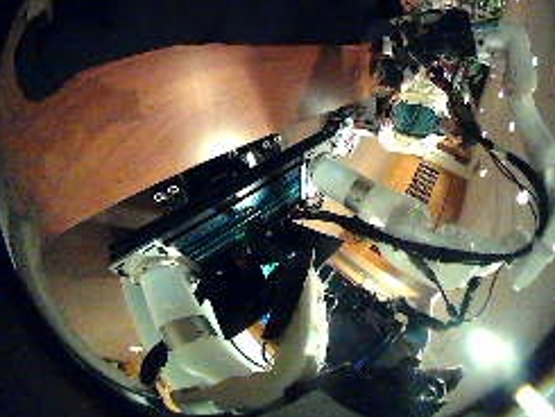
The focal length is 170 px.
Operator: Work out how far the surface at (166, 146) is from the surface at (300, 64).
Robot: around 0.196 m
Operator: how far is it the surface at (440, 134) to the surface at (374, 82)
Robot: around 0.938 m
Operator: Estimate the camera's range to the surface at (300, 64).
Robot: around 0.172 m
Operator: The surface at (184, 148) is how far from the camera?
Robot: around 0.166 m
